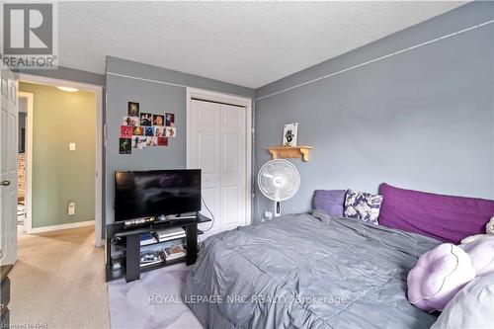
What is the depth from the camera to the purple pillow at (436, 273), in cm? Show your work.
Opposite edges: (410, 303), (464, 250)
Physical size across the line of sight ≈ 30.9 cm
Size in pixels = √((464 - 410)² + (303 - 250)²) = 76 px
Focal length ≈ 230 px
Depth = focal length · physical size / size in pixels = 230 · 30.9 / 76 = 93.5 cm
